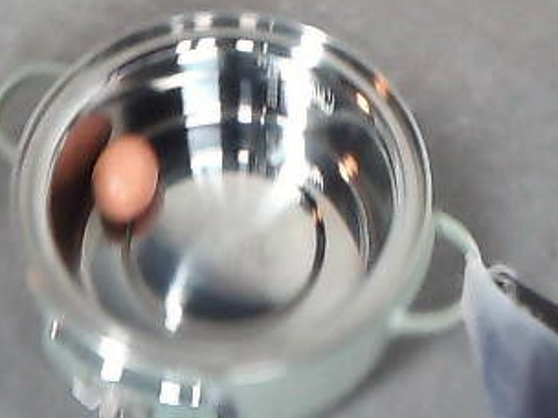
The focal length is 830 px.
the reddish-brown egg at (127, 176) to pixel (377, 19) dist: 28.0 cm
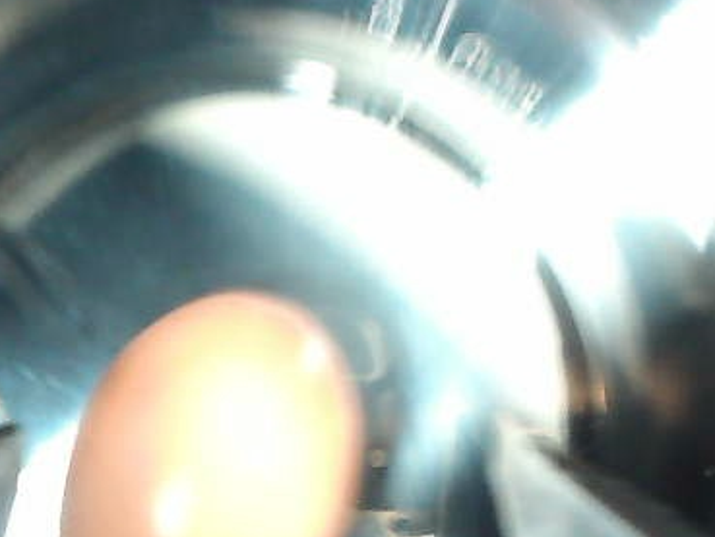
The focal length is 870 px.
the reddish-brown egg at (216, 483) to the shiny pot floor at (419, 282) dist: 7.1 cm
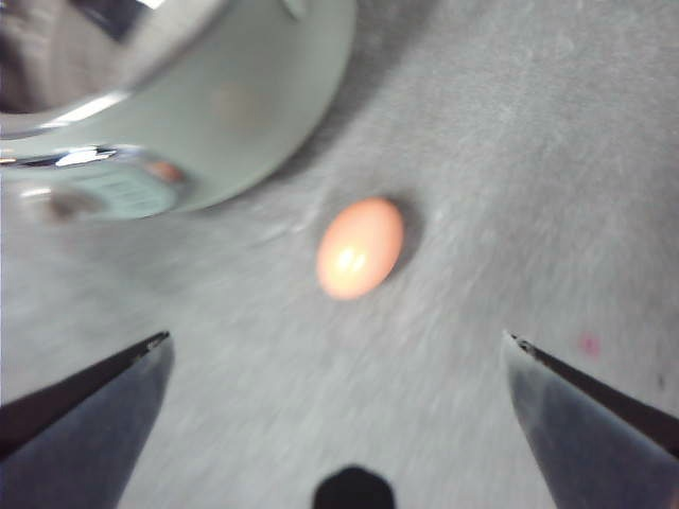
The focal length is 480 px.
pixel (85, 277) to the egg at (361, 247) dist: 20.6 cm
